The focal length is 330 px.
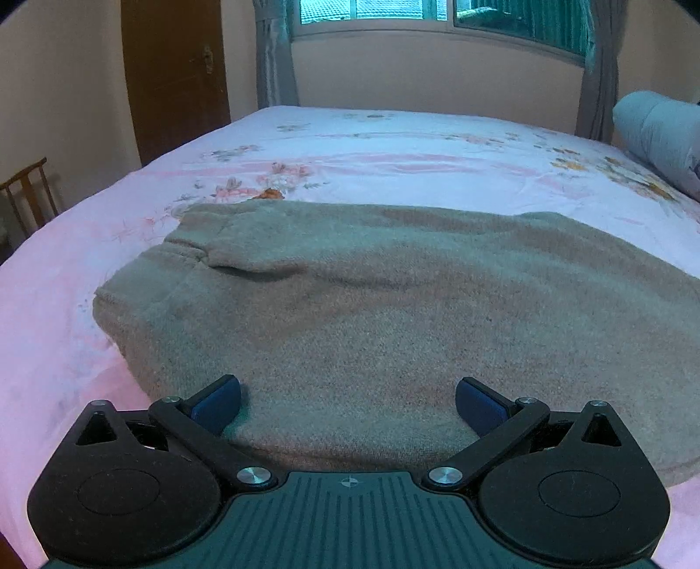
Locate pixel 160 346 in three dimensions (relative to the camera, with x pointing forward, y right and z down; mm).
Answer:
(143, -95, 22)

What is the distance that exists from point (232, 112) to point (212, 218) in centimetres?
169.6

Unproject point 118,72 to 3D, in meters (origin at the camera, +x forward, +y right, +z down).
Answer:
(1.305, -1.503, -1.493)

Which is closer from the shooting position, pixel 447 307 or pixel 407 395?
pixel 407 395

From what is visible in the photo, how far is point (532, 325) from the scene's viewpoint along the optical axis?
16.6 centimetres

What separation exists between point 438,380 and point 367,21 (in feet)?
5.67

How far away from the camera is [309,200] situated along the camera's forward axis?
1.149 feet

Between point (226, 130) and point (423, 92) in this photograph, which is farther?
point (423, 92)

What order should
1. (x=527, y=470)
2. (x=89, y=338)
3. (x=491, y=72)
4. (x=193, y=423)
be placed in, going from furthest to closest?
1. (x=491, y=72)
2. (x=89, y=338)
3. (x=193, y=423)
4. (x=527, y=470)

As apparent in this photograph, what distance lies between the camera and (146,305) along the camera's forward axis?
15.4 centimetres

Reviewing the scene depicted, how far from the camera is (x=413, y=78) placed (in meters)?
1.28

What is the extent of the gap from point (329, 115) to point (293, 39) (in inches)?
33.17

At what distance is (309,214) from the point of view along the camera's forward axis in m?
0.24

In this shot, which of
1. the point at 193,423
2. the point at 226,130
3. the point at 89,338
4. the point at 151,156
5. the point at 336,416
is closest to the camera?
the point at 193,423

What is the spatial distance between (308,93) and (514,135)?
1145 mm

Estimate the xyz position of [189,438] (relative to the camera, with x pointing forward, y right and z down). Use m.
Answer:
(0.072, -0.042, 0.035)

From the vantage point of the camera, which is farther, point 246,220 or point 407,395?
point 246,220

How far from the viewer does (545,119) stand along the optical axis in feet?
4.10

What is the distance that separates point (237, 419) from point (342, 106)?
1.66 metres

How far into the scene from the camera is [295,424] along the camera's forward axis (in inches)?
4.98

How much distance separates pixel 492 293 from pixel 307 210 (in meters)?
0.15

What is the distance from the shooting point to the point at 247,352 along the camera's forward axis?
158mm

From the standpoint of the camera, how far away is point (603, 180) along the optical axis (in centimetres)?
43.7
